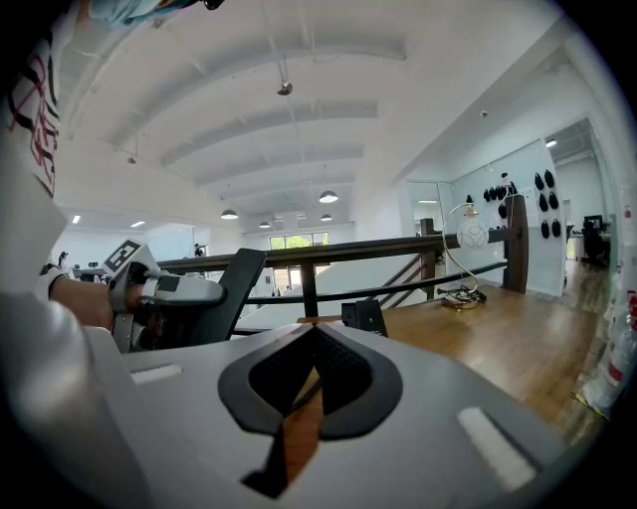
**Calculate the distance from the spot at column 228, row 202 to the panel @ column 231, row 283. [m] Leave out the unit. It may not be in the frame, in which case answer "skip".**
6.56

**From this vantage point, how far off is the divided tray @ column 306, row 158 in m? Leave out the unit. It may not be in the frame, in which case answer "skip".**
skip

